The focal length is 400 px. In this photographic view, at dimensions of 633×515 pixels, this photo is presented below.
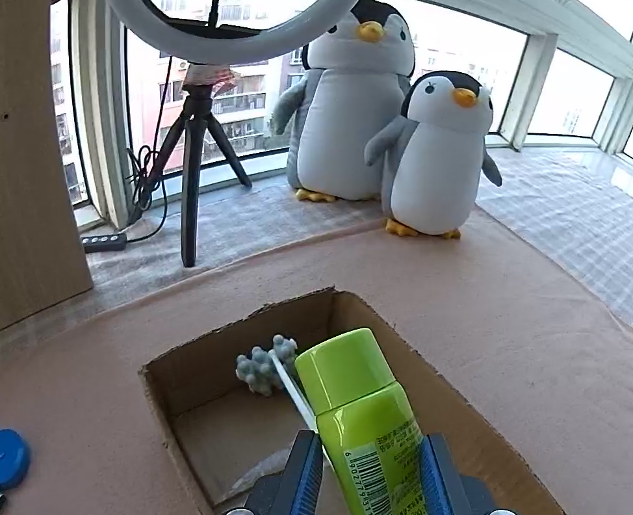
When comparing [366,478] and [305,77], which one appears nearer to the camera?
[366,478]

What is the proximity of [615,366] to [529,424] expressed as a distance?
0.163m

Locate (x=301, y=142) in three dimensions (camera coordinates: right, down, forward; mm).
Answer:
(-23, -155, 523)

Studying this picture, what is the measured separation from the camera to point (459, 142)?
0.421 m

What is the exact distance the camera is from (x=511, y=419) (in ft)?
0.932

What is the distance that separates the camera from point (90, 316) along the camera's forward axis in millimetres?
352

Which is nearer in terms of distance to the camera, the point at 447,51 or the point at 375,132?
the point at 375,132

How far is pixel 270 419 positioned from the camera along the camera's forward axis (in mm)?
272

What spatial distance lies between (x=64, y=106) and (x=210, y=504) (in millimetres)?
480

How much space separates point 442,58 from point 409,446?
2.510 feet

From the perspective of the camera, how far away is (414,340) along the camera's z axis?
351 millimetres

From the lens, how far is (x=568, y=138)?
1.101 metres

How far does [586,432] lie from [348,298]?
24.7 centimetres

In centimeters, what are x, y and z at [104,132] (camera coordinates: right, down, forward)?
(-24.5, -15.3, 40.1)

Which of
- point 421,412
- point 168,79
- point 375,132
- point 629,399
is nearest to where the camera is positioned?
point 421,412

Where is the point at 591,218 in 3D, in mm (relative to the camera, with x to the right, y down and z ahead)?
(527, -102, 648)

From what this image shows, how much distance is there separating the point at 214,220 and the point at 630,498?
54.4 centimetres

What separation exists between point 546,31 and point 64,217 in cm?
96.6

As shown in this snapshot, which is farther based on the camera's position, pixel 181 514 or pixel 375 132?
pixel 375 132

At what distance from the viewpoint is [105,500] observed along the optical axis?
21.1 cm

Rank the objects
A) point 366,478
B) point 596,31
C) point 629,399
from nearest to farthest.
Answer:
1. point 366,478
2. point 629,399
3. point 596,31

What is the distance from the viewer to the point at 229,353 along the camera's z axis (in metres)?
0.273

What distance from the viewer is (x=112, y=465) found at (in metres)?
0.233
